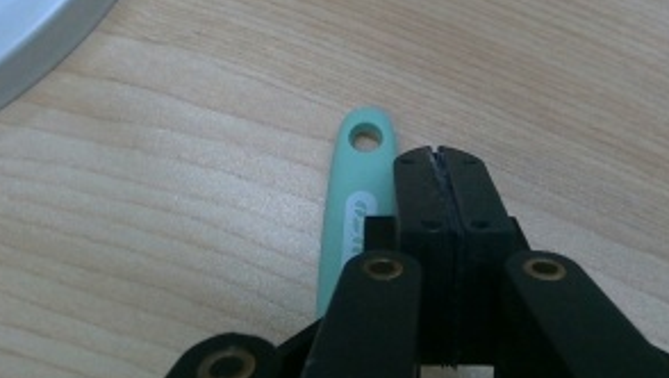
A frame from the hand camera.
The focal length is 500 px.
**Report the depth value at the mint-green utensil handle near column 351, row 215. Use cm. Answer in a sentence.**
Seen from the camera, the mint-green utensil handle near column 351, row 215 lies at a depth of 9.4 centimeters.

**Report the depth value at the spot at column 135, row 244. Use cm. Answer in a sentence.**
Seen from the camera, the spot at column 135, row 244 lies at a depth of 12.2 centimeters.

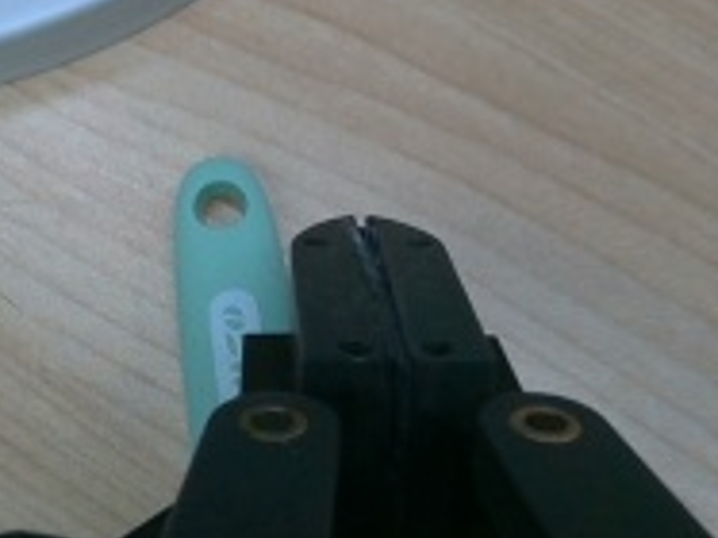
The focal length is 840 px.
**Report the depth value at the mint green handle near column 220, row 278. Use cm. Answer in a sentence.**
Seen from the camera, the mint green handle near column 220, row 278 lies at a depth of 11.0 centimeters.

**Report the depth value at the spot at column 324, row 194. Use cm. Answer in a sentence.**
Seen from the camera, the spot at column 324, row 194 lies at a depth of 13.4 centimeters.

